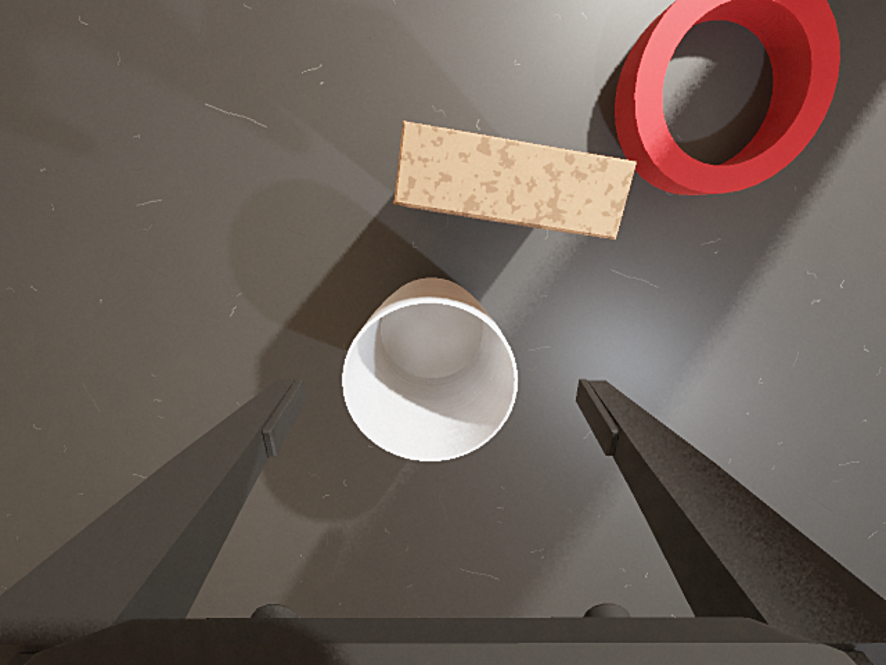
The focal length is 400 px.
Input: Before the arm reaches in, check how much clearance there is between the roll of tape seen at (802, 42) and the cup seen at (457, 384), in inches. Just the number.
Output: 5
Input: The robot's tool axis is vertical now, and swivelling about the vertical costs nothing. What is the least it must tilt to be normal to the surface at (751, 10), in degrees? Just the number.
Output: 90
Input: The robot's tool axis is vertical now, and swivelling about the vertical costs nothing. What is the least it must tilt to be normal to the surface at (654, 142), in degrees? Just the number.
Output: 0
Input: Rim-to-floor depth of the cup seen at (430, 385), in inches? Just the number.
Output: 3
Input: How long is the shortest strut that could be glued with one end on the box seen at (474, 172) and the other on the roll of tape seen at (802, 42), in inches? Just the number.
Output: 2
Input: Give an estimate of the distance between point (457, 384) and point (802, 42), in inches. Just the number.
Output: 10
